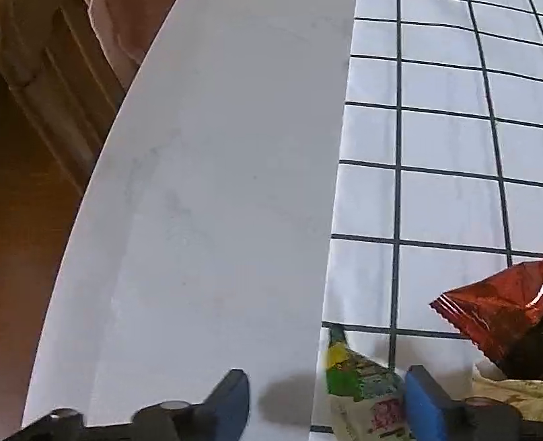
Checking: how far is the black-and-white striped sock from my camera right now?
No black-and-white striped sock in this image
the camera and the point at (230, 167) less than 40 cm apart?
Yes
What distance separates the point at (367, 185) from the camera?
Approximately 21.7 cm
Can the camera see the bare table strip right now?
Yes
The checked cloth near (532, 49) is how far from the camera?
Approximately 26.4 cm
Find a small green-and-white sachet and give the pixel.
(365, 411)
